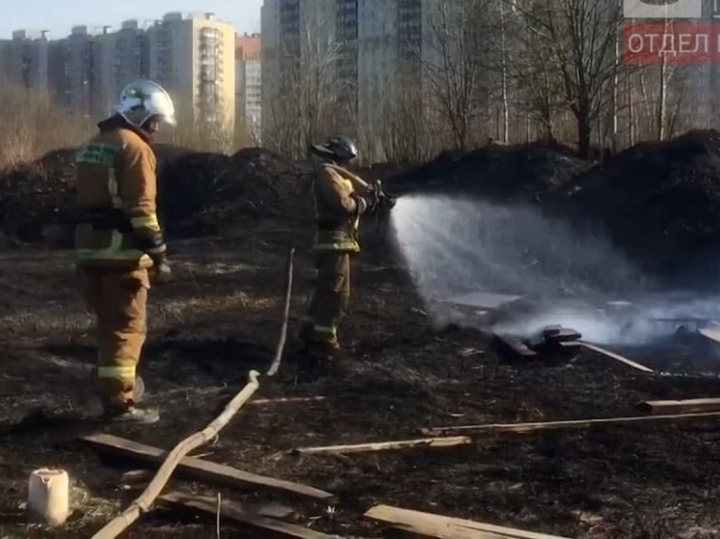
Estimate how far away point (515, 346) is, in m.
8.781
